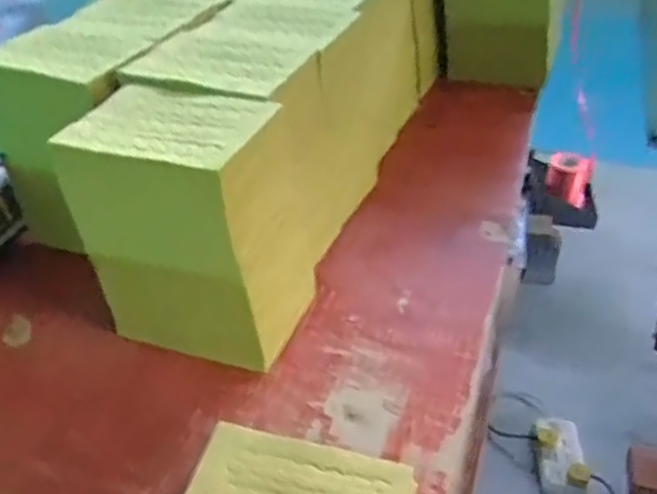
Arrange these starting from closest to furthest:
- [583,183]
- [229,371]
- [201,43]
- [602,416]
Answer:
[229,371] → [201,43] → [602,416] → [583,183]

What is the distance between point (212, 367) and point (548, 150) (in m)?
1.580

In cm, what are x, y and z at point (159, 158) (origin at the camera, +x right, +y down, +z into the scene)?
(-13.1, -6.9, 53.9)

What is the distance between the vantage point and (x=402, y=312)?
68.7 centimetres

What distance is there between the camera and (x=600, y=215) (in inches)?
85.80

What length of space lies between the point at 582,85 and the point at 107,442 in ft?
4.763

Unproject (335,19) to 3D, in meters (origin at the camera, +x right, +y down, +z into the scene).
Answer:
(0.008, -0.243, 0.743)

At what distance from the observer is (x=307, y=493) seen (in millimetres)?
512

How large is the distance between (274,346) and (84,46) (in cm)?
35.6

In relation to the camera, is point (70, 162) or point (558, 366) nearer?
point (70, 162)

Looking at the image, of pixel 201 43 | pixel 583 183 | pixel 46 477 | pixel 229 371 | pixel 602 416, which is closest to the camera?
pixel 46 477

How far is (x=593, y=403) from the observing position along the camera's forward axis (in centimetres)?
170.2

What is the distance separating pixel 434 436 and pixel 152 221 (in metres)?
0.291

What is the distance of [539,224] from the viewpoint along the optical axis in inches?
76.51

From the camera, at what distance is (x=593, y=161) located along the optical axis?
2.159 m

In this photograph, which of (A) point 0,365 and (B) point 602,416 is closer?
(A) point 0,365

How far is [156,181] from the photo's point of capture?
21.13 inches

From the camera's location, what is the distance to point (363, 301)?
0.705m

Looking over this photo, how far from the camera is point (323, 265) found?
72.3 centimetres

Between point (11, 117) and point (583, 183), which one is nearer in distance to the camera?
point (11, 117)

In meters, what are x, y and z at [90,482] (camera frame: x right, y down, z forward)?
(-0.186, 0.184, 0.543)

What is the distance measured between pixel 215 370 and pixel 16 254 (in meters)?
0.291

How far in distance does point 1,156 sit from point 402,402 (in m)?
0.501
